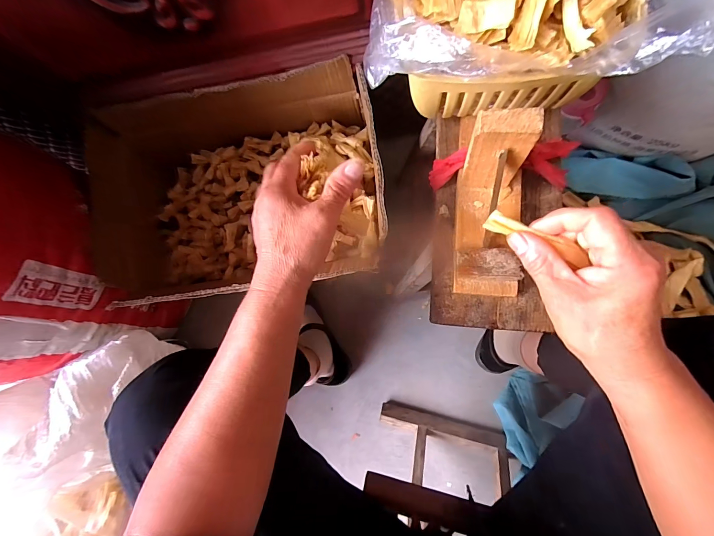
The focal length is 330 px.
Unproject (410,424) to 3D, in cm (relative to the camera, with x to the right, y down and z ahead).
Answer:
(10.5, 30.8, 64.1)

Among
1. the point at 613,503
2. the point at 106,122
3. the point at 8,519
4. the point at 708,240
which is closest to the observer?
the point at 613,503

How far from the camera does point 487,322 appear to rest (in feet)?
1.074

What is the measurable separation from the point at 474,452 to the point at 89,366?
643 mm

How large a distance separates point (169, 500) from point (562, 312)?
0.291 metres

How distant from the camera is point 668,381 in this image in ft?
0.669

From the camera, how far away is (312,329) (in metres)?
0.627

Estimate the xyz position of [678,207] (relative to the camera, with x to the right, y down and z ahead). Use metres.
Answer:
(0.576, -0.108, 0.583)

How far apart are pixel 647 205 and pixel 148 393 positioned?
2.708ft

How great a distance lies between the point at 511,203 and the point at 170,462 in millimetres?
357

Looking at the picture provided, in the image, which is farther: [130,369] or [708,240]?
[708,240]

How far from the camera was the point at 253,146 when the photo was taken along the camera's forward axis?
23.96 inches

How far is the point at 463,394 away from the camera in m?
0.673

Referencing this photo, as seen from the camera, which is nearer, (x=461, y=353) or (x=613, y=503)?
(x=613, y=503)

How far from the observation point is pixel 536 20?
0.236 meters

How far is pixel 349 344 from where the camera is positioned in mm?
700

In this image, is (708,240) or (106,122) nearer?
(106,122)

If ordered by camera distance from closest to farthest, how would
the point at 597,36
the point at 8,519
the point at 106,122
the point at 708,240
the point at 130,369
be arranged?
the point at 597,36, the point at 130,369, the point at 106,122, the point at 708,240, the point at 8,519

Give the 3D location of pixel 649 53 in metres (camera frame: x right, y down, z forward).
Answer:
(0.194, -0.142, 0.216)

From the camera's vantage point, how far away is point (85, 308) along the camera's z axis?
49.7cm

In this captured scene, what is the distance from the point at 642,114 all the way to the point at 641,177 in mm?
134

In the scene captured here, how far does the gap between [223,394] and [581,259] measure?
0.277m

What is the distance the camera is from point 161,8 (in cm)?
36.5
